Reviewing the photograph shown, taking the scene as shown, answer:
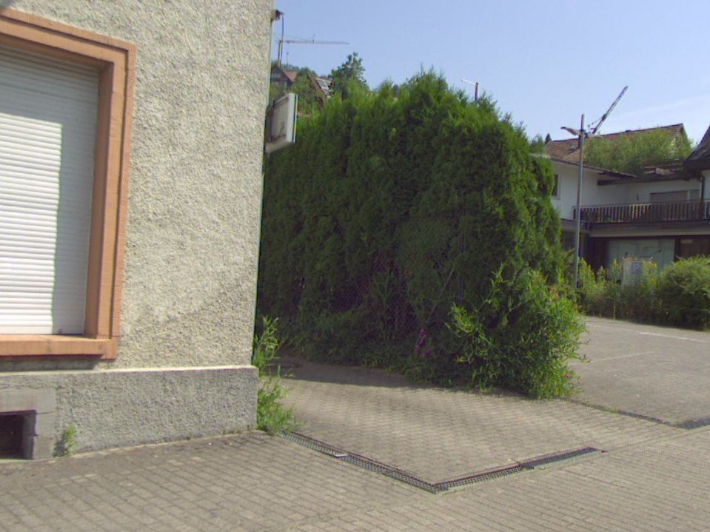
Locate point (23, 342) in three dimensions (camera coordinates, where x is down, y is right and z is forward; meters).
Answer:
(0.49, -2.22, 4.81)

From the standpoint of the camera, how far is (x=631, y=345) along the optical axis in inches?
531

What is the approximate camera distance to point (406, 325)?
1022 cm

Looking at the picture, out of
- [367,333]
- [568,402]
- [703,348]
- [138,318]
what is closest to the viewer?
[138,318]

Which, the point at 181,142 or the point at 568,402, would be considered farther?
the point at 568,402

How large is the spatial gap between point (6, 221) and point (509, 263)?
583 cm

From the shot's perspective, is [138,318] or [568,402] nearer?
[138,318]

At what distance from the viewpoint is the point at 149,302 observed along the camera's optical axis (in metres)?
5.57

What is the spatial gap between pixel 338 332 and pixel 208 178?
4.59m

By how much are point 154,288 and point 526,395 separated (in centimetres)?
460

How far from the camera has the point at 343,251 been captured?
10.8 meters

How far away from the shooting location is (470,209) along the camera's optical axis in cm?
907

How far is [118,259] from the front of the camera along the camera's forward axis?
210 inches

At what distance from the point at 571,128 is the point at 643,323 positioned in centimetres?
639

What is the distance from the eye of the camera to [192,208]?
579cm

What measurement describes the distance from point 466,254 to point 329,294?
107 inches

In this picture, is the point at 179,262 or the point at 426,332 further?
the point at 426,332

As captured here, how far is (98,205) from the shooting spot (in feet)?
17.6

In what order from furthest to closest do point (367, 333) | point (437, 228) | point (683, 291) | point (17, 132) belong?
point (683, 291), point (367, 333), point (437, 228), point (17, 132)

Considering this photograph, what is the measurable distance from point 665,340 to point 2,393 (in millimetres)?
12945

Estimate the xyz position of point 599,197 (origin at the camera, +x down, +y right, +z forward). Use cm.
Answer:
(-353, 1305, 4008)

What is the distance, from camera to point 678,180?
3946cm

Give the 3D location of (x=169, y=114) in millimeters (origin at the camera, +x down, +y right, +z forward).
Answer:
(-1127, -1431, 5638)
